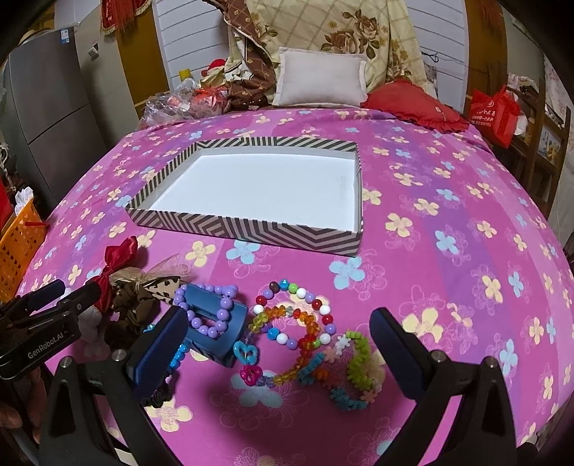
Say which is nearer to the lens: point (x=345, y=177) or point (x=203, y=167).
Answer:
point (x=345, y=177)
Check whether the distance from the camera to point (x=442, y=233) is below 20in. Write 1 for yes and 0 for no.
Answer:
1
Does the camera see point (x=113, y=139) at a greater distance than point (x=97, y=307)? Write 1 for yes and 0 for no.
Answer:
1
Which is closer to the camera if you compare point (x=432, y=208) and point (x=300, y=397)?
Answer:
point (x=300, y=397)
